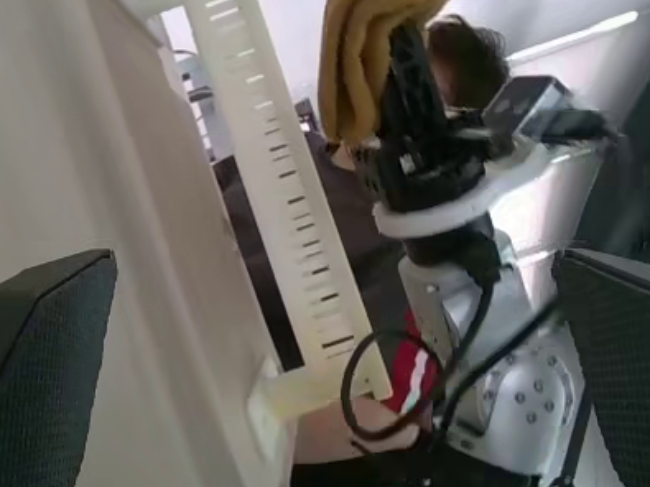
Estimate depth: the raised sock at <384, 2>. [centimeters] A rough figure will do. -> 30
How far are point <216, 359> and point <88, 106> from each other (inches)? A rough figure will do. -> 7
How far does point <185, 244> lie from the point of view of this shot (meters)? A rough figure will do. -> 0.44
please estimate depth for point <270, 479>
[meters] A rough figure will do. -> 0.41
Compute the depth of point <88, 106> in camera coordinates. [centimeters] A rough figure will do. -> 31
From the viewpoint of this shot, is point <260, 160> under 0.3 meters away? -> no
